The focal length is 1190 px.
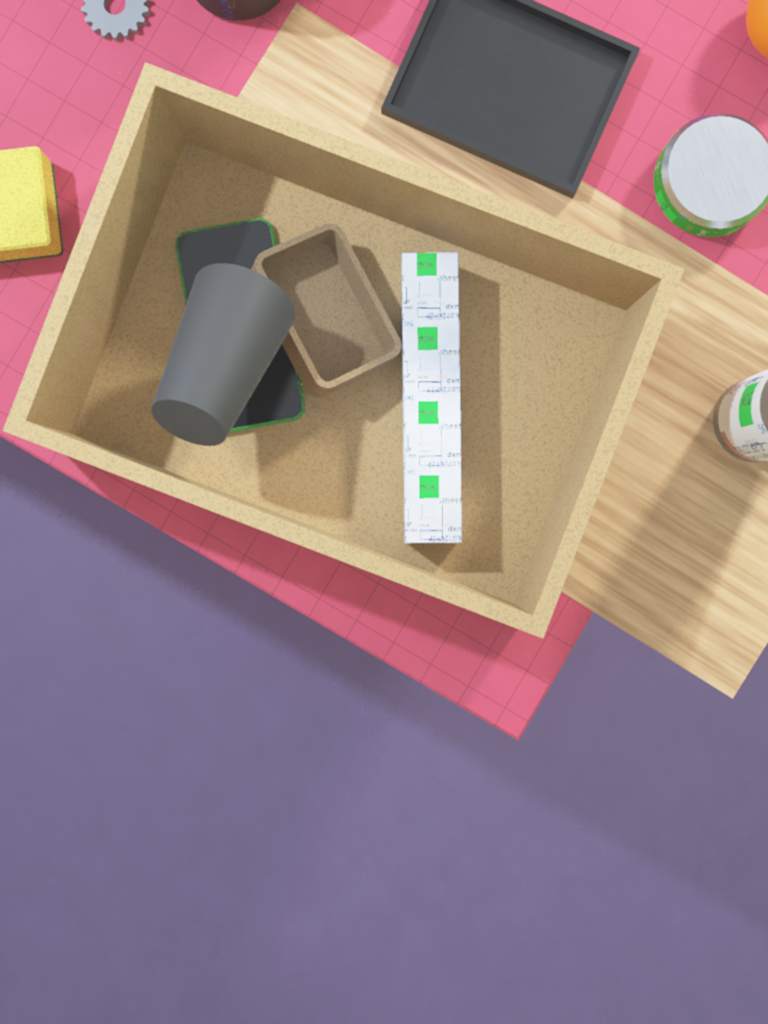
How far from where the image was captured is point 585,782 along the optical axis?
1.643 metres

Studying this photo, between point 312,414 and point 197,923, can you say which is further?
point 197,923

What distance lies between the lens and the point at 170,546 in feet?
5.402

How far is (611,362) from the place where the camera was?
34.14 inches

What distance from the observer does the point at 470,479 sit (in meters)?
0.896

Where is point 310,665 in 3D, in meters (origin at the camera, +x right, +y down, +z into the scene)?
(-0.102, 0.213, 1.645)

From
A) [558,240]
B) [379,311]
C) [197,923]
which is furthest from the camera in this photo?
[197,923]

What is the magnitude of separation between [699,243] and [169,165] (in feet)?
1.321

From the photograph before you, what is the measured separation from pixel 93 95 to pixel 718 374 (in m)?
0.520

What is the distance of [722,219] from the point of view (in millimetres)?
866

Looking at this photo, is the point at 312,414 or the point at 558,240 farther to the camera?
the point at 312,414

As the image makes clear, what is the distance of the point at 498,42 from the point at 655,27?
0.120 metres

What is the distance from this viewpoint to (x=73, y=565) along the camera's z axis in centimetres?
164.7

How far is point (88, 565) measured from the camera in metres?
1.647

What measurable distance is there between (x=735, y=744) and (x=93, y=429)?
1.096 meters

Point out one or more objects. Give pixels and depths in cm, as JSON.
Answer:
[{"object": "can", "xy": [713, 175], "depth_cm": 86.7}]

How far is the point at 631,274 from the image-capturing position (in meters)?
0.797

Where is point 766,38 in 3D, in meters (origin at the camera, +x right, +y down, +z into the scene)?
(0.277, -0.343, 0.859)
